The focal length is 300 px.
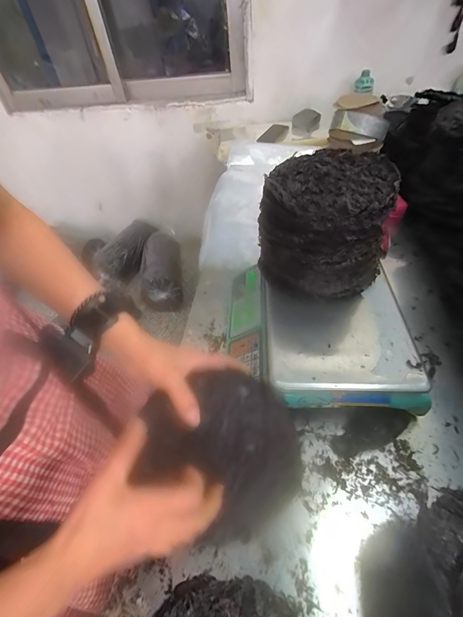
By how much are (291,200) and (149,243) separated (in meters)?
1.411

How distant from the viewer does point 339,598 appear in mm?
370

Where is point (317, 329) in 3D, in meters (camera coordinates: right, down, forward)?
(0.155, 0.038, 0.548)

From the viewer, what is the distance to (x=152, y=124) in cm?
141.0

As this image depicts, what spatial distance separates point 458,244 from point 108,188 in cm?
165.3

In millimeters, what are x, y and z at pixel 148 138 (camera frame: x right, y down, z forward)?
(-405, -832, 1482)

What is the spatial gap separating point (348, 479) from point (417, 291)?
17.66 inches

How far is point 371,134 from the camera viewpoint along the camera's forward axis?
834 mm

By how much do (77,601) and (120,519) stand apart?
0.862 feet

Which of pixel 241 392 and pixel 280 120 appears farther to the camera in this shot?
pixel 280 120

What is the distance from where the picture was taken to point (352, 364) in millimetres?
462

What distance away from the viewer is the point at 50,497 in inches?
13.13

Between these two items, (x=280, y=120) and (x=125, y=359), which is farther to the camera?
(x=280, y=120)

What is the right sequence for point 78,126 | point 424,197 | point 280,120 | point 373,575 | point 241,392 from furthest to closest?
point 78,126
point 280,120
point 424,197
point 373,575
point 241,392

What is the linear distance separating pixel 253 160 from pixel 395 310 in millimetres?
852

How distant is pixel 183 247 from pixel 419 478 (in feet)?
5.102

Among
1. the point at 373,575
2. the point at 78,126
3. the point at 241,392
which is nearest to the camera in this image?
the point at 241,392

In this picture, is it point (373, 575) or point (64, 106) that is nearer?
point (373, 575)

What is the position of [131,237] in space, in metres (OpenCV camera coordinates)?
(-0.589, -0.416, 1.783)

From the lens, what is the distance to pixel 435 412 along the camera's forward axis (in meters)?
0.509

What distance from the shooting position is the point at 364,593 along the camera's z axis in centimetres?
37.2

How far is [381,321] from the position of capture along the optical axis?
20.28 inches

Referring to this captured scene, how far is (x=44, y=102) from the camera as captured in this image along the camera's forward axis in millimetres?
1409
